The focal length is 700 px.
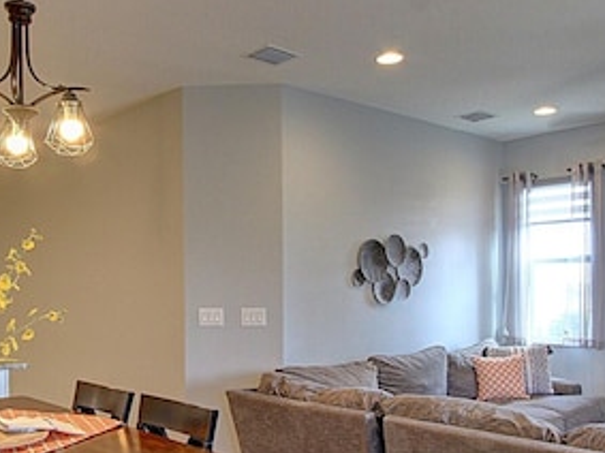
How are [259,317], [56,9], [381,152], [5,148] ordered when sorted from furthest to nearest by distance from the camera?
[381,152], [259,317], [56,9], [5,148]

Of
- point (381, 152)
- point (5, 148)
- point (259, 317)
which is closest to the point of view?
point (5, 148)

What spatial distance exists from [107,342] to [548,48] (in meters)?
3.62

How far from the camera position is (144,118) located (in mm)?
5128

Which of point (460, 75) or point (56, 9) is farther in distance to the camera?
point (460, 75)

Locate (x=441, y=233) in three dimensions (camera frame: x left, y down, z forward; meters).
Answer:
(-1.17, 0.08, 6.20)

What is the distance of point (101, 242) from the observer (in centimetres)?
545

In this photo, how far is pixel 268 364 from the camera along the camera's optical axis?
185 inches

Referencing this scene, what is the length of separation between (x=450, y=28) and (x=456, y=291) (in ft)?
9.61

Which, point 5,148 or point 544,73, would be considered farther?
point 544,73

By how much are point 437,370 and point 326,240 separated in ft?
4.58

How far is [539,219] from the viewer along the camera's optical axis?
21.7 ft

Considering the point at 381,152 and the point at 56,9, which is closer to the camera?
the point at 56,9

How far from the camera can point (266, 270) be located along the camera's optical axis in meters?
4.76

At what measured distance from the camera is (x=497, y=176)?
22.7 feet

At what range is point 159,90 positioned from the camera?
4839 mm

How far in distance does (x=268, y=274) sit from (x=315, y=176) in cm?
81

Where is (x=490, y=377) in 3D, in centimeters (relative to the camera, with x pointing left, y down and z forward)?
(-144, 119, 554)

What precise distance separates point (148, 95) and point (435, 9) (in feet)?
7.02

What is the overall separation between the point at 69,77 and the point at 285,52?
1426 millimetres

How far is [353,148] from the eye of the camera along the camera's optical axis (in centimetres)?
543

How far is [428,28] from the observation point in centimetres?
396

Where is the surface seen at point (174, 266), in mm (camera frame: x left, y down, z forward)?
(889, 275, 4707)
